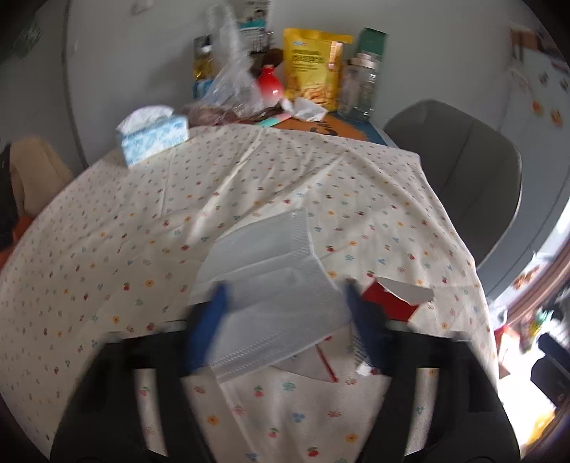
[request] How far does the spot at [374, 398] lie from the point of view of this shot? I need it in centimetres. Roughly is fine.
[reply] 11 cm
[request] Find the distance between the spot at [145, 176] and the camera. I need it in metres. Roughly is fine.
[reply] 0.29 m
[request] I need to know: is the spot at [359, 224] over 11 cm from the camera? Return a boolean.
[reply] true
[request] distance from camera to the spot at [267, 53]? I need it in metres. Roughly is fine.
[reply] 0.61 m
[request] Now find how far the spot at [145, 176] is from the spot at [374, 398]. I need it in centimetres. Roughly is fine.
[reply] 39 cm
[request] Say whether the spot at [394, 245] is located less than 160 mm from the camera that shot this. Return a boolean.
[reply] false
